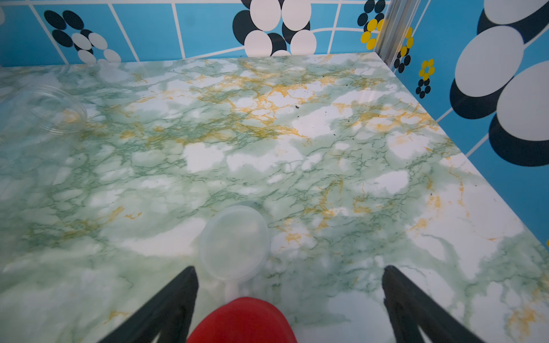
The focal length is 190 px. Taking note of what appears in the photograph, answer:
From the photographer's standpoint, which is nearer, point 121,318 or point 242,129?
point 121,318

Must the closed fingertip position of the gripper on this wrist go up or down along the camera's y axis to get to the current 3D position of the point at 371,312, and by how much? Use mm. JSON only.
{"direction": "down", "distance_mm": 49}

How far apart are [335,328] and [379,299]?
40 mm

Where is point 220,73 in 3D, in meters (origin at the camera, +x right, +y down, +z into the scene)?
(-0.109, -0.149, 0.323)

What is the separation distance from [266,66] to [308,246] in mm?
299

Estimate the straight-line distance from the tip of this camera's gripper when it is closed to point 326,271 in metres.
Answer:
0.075

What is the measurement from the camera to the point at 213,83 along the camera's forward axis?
0.306m

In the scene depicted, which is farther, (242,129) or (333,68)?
(333,68)

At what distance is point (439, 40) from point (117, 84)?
519mm

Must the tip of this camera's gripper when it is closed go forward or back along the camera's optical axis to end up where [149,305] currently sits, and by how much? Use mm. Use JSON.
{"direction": "back", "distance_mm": 22}

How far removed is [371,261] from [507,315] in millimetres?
101

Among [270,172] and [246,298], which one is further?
[270,172]

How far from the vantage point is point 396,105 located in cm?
29.5

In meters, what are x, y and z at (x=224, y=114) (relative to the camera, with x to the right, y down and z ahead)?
(-0.083, -0.068, 0.263)

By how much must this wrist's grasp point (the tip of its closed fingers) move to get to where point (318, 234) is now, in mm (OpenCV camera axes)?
(29, 6, 78)

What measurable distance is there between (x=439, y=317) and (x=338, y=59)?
0.401 m

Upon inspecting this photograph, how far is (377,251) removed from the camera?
0.167 metres

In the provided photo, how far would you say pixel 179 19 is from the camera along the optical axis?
0.331 metres

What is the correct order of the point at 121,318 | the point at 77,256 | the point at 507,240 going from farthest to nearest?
1. the point at 507,240
2. the point at 77,256
3. the point at 121,318

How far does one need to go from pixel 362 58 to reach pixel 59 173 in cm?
47.9

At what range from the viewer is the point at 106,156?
0.212 m

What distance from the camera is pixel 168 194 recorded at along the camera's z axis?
18.9 centimetres

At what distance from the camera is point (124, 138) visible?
22.9 centimetres

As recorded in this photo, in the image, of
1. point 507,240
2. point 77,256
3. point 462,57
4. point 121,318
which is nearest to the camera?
point 121,318

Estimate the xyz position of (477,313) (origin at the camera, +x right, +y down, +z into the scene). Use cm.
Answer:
(14.5, 10.3, 14.4)

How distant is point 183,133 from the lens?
23.7 cm

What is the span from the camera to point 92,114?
250 millimetres
